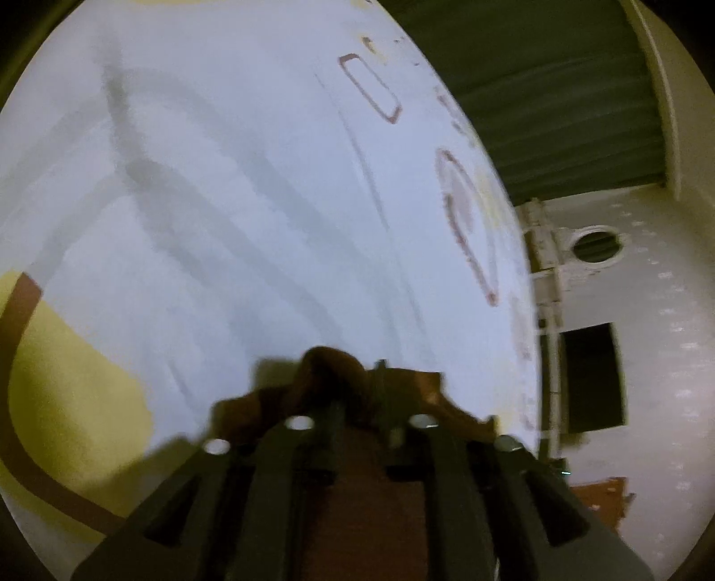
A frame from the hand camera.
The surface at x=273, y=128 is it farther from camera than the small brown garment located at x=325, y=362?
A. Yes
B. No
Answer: A
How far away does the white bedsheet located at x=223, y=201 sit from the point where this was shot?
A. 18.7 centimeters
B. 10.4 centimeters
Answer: B
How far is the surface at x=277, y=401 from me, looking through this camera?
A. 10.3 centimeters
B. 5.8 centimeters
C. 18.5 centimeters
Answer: A
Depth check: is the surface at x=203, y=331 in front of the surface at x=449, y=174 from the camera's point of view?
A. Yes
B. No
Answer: A
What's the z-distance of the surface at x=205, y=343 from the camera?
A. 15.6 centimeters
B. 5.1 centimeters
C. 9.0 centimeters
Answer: C
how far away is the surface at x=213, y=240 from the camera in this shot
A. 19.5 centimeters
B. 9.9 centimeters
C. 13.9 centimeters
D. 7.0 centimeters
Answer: B
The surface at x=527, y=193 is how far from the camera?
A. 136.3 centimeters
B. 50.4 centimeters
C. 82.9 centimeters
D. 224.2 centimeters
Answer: D
